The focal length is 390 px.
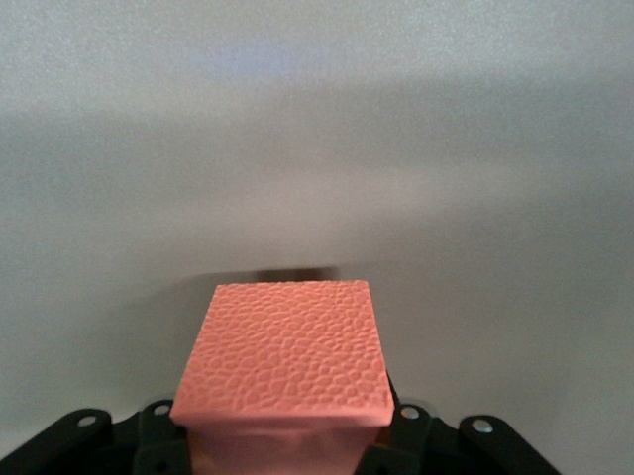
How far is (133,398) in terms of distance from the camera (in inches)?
7.52

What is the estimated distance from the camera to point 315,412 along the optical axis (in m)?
0.100

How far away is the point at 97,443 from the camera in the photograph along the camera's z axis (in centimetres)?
10.2

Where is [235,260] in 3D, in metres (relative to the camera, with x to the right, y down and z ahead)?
(-0.037, 0.008, 0.165)

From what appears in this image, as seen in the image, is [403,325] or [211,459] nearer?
[211,459]

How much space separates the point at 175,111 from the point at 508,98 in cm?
12.6

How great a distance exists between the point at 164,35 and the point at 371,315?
0.119 m

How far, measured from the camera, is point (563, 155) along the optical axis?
6.26 inches

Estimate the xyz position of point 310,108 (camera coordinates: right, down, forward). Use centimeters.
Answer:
(-0.4, -5.0, 14.3)

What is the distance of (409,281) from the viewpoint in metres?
0.177

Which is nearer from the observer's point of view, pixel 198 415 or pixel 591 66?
pixel 198 415

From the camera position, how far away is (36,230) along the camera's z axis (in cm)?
15.2

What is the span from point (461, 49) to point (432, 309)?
4.41 inches

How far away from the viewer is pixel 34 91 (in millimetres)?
133

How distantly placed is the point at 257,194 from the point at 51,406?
0.497ft

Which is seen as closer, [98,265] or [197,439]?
[197,439]

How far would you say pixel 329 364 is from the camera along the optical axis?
11.3 cm
